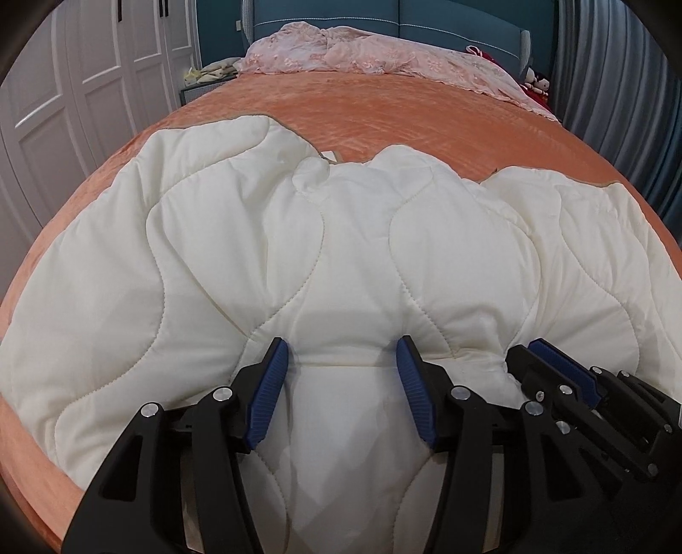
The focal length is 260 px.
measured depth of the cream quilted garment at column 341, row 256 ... 0.120 metres
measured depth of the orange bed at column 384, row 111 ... 0.442 metres
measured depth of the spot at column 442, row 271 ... 0.114 metres
